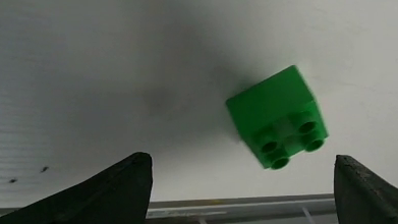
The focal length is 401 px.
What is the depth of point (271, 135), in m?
0.154
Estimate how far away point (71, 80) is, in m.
0.124
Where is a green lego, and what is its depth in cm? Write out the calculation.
Pixel: (278, 117)
Edges: (242, 139), (315, 101)
Size in the image = √((315 − 242)² + (139 − 101)²) = 82 px
Physical size ≈ 3.1 cm
Distance = focal length × physical size ÷ size in the image = 401 × 3.1 ÷ 82 = 15.2 cm
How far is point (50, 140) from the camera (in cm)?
14.0
